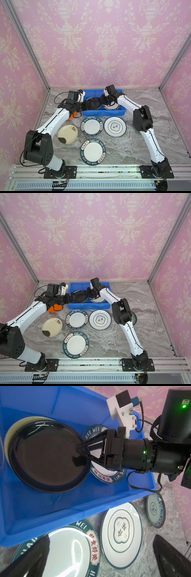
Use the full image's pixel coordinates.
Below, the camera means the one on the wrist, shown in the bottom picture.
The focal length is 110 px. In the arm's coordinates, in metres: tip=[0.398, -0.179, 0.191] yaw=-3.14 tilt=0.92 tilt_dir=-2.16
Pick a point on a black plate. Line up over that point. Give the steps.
Black plate: pixel (47, 455)
Where the gripper would land: (52, 523)
Gap right in the picture ≈ -0.030 m
Gap up in the picture ≈ 0.127 m
Picture right, in the arm's axes = (cos(yaw), sin(yaw)) = (cos(-3.14), sin(-3.14)) = (-1.000, -0.002)
Picture up, in the arm's axes = (-sin(yaw), cos(yaw)) = (0.002, -1.000)
Move = gap right * picture right + gap up * picture up = -0.030 * (-1.000, -0.002) + 0.127 * (0.002, -1.000) = (0.030, -0.127) m
Target = tip + move = (0.398, -0.179) + (0.030, -0.127) = (0.428, -0.306) m
Distance to move = sqrt(0.030^2 + (-0.127)^2) = 0.130 m
Lined up before the move (within 0.02 m)? 0.130 >= 0.02, so no
